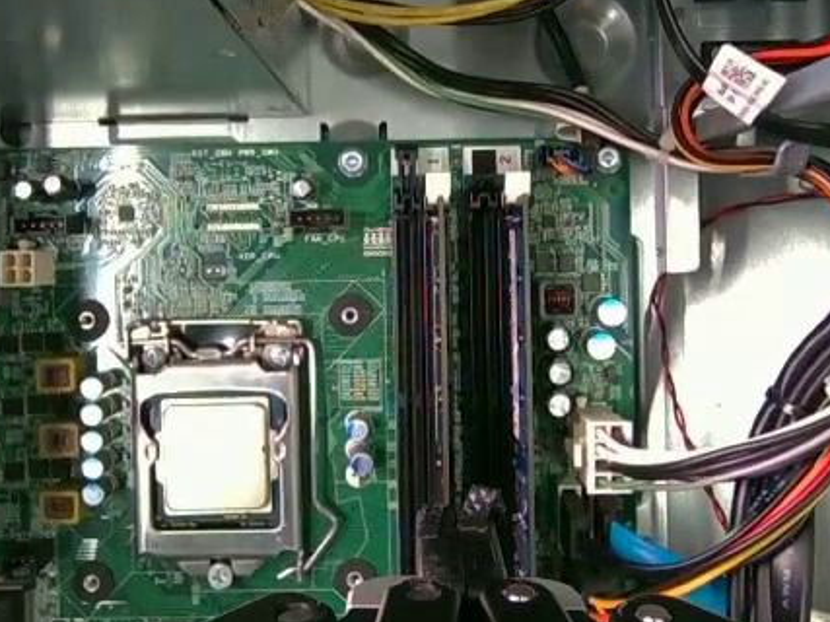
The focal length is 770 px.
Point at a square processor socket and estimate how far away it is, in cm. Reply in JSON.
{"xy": [212, 469], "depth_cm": 21.4}
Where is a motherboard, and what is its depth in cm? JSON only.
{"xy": [127, 391], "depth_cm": 21.8}
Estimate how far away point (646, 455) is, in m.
0.185
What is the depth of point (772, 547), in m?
0.168
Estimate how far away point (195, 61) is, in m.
0.159
